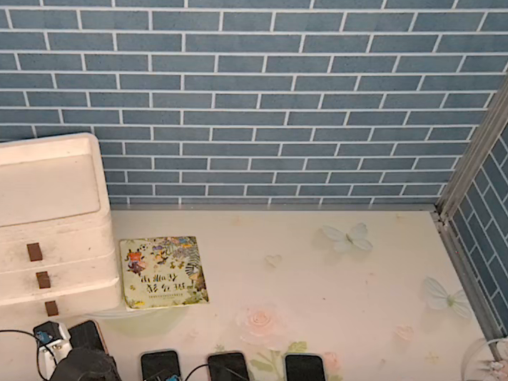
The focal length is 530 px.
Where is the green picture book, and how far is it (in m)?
(163, 271), 1.114 m
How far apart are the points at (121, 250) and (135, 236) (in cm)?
4.6
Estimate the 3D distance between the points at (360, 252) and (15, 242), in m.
0.73
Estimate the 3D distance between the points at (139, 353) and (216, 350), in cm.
14.6
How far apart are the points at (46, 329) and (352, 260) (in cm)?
70.9
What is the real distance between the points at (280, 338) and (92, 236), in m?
0.41
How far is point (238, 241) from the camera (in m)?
1.18
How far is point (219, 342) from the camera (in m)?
1.01
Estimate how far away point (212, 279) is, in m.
1.10
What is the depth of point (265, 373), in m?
0.97
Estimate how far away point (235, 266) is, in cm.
113.0
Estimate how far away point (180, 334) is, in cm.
101.8
